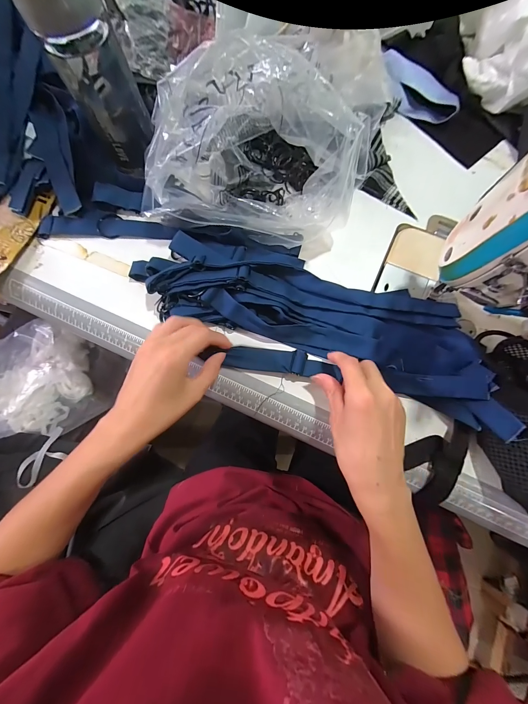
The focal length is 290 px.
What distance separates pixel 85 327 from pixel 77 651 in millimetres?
302

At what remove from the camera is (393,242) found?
36.5 centimetres

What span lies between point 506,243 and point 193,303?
280mm

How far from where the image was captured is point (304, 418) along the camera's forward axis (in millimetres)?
320

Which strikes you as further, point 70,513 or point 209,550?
point 209,550

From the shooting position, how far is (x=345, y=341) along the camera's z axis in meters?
0.325

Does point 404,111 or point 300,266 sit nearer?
point 300,266

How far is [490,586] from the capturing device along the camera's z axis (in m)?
0.896

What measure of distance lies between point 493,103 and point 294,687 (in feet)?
2.171

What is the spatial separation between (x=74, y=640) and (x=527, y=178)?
0.420 metres

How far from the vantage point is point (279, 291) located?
0.326 metres

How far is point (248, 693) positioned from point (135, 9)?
0.687 m

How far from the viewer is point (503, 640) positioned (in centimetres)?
78.9

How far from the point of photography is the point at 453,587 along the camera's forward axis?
519 mm

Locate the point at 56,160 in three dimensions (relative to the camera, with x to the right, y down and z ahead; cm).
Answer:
(-26.3, -24.3, 36.1)

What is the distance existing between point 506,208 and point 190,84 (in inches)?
10.70

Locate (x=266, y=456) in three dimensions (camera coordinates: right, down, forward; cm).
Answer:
(0.5, 19.4, 52.8)

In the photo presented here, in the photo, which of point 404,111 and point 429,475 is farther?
point 404,111

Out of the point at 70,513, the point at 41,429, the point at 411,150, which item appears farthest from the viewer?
the point at 41,429

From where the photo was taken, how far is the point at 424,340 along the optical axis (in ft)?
1.034

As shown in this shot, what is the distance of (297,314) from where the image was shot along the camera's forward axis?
33.3 centimetres

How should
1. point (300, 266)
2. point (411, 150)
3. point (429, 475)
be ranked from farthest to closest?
1. point (411, 150)
2. point (300, 266)
3. point (429, 475)

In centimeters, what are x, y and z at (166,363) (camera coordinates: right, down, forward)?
(-8.6, 1.0, 25.3)
